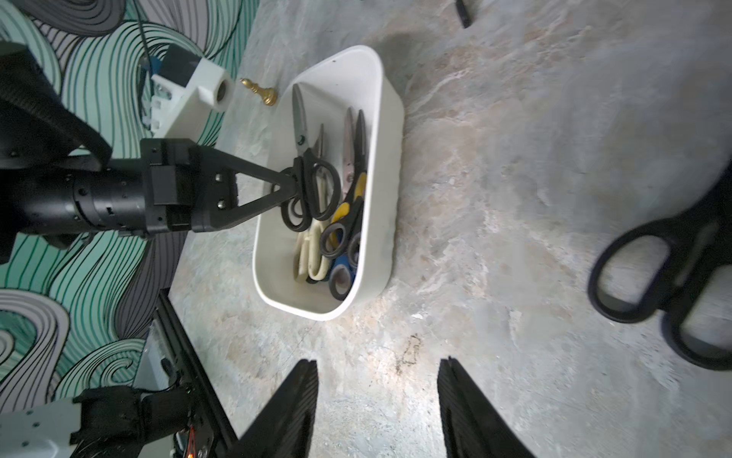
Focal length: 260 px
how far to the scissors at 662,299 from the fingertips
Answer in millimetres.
About 170 millimetres straight-line.
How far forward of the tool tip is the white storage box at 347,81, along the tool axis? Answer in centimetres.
About 26.5 centimetres, forward only.
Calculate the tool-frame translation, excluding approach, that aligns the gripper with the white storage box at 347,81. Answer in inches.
Go 1.2 inches to the left and 3.7 inches up.
